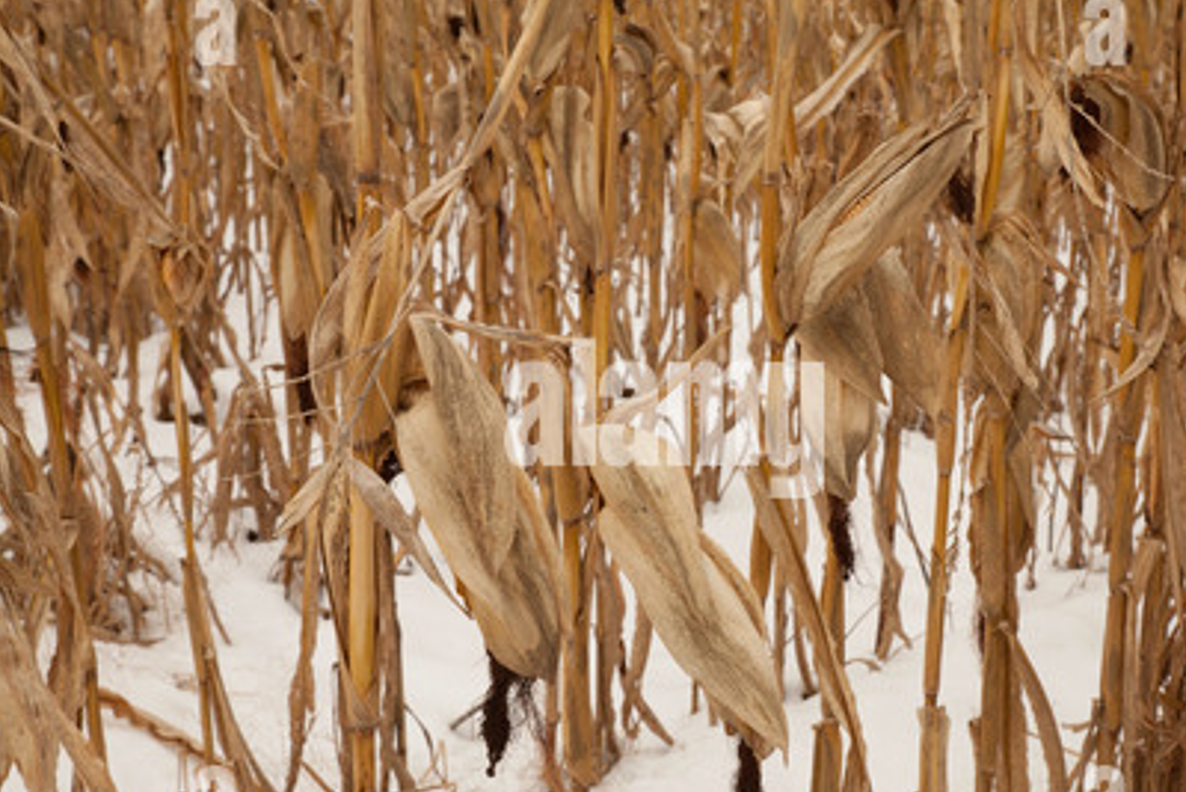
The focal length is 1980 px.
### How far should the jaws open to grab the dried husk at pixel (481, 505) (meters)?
0.07

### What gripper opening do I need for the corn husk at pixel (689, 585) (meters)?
0.06

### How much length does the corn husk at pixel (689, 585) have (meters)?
0.23

